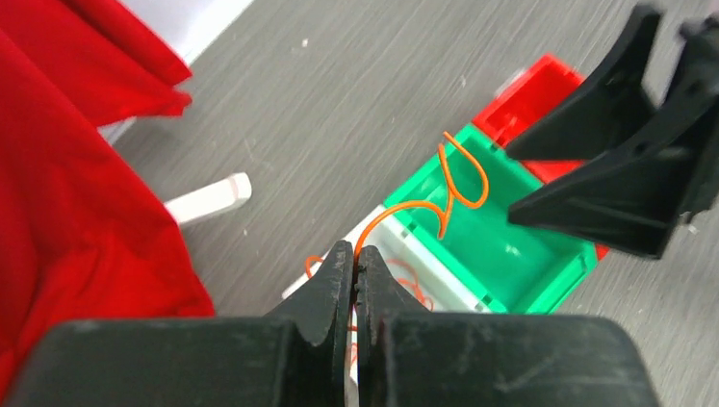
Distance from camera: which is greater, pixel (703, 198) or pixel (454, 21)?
Pixel (454, 21).
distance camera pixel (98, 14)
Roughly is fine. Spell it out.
Thirty centimetres.
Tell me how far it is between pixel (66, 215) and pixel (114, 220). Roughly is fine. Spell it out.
Four centimetres.
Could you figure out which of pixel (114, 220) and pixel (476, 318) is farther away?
Pixel (114, 220).
